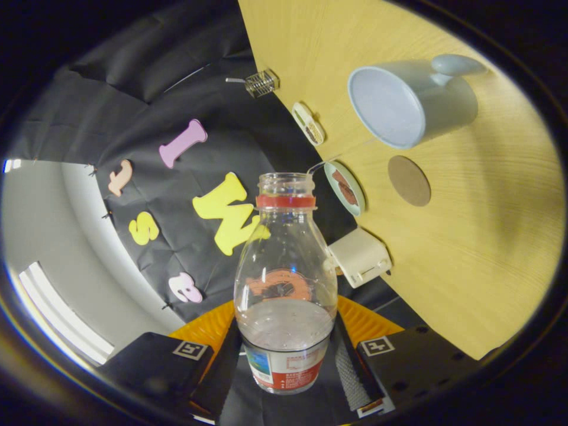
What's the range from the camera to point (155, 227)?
0.961 m
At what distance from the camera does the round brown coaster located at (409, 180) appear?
0.254 m
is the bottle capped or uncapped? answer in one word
uncapped
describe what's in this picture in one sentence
a gripper holds a clear plastic bottle in front of a black surface with colorful letters and a light wood surface with a grayish-blue mug, a round brown disc and a few other small items.
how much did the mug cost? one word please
unknown
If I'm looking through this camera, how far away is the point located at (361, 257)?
0.512 m
